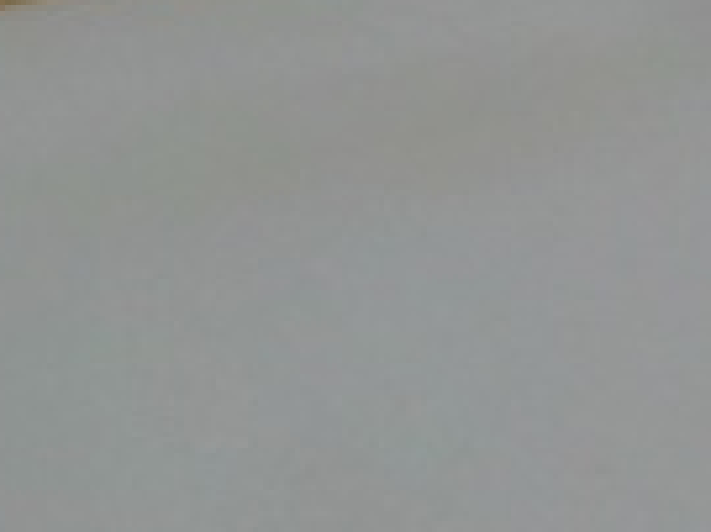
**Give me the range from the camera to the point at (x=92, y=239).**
0.286 metres or so.

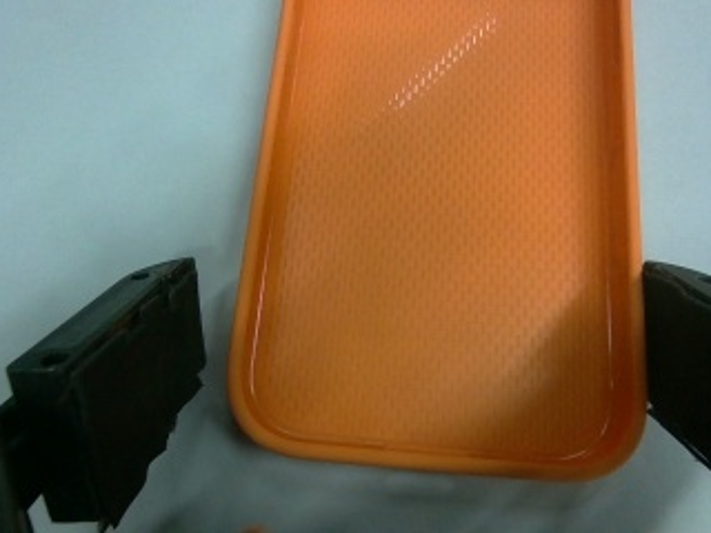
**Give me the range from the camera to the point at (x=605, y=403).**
0.090 metres or so.

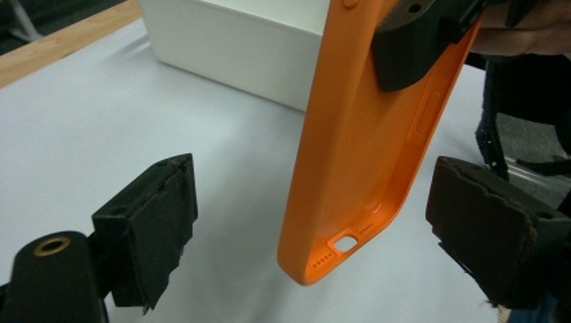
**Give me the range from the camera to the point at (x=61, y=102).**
0.303 metres or so.

